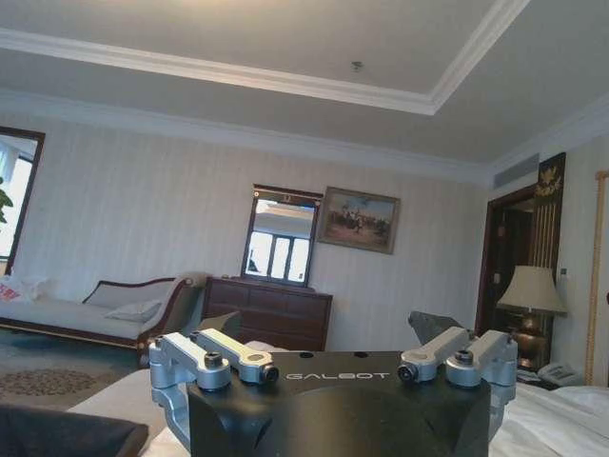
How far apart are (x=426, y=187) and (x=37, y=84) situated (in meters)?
4.21

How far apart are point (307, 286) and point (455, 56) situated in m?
2.47

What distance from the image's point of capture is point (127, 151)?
409.5cm

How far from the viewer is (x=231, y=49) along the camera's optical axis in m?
2.92

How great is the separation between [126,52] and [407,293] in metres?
3.50

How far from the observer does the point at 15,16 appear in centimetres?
290.9

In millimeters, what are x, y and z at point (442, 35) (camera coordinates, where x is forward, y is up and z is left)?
(2394, 1274, -883)

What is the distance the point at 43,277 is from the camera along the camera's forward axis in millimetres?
3841

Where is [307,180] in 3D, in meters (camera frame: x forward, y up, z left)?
(4.125, 0.584, -0.023)

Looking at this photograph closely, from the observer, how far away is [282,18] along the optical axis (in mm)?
2467

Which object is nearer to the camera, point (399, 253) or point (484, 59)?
point (484, 59)

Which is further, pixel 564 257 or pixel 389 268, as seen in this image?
pixel 389 268

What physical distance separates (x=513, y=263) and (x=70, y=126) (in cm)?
496.3

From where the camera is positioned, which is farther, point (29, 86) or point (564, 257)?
point (29, 86)

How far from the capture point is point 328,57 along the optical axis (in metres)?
2.83

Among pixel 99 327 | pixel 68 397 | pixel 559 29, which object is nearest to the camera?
pixel 559 29

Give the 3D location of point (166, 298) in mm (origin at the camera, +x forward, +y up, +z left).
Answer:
(3219, -558, 1202)

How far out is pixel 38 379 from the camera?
8.831ft

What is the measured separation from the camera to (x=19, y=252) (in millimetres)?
3925

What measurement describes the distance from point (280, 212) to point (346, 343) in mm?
1546

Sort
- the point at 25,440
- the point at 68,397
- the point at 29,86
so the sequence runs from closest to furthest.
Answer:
the point at 25,440 → the point at 68,397 → the point at 29,86

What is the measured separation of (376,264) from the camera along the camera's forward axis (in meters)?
4.04

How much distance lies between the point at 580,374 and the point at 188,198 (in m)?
3.69
